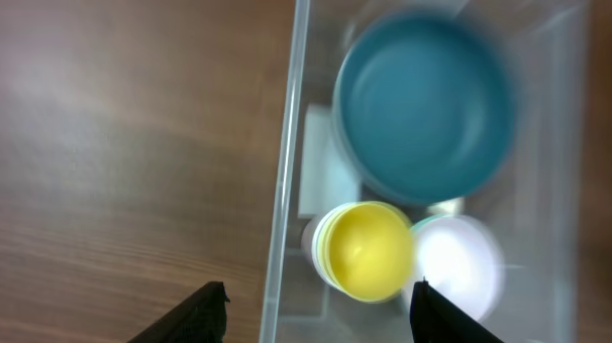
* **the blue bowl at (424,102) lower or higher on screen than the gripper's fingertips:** higher
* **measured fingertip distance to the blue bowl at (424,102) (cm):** 32.5
